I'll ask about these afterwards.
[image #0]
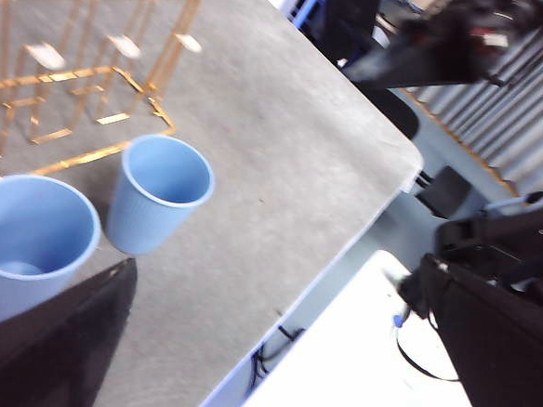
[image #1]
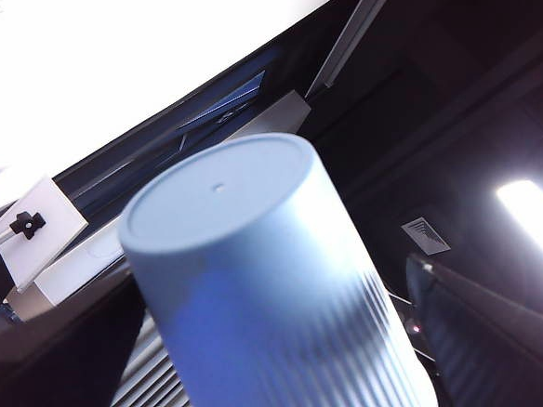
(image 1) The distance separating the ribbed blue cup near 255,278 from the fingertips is 41 mm.
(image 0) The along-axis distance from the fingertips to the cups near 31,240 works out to 197 mm.
